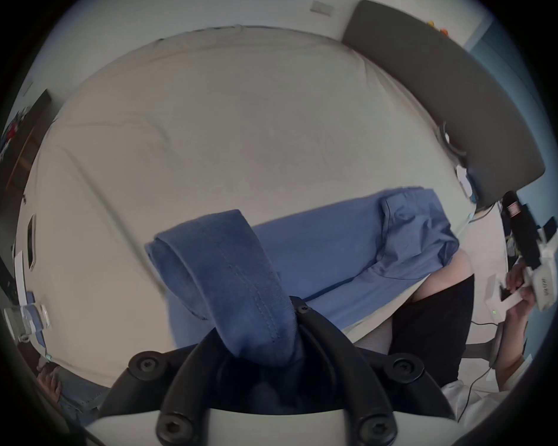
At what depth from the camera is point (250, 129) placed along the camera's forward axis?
0.26m

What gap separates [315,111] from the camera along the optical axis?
0.30 m

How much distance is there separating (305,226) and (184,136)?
0.24 metres

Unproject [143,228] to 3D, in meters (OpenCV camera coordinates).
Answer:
(-0.180, 0.006, 0.178)

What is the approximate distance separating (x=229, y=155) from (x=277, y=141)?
0.274 ft

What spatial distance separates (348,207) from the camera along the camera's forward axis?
237mm

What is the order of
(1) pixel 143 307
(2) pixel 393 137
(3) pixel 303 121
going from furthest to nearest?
1. (2) pixel 393 137
2. (3) pixel 303 121
3. (1) pixel 143 307

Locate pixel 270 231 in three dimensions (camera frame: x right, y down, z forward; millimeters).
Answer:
(-11, 10, 210)

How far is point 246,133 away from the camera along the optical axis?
0.25 m

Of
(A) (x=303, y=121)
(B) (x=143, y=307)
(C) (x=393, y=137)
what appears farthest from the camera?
(C) (x=393, y=137)

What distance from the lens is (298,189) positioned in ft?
0.78

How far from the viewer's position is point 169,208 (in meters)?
0.19

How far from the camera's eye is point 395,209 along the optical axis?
26.1 cm

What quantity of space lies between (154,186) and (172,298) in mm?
157

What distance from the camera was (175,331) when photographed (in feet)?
0.52

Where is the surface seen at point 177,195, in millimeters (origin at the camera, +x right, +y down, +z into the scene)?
(-137, -38, 201)

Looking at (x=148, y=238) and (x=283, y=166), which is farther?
(x=283, y=166)

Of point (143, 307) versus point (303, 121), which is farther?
point (303, 121)

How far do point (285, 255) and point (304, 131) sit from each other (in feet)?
0.73

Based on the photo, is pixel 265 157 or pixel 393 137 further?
pixel 393 137

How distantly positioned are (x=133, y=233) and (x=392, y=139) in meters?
0.57

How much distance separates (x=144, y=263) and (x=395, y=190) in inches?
17.38

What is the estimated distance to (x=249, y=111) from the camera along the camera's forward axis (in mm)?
268
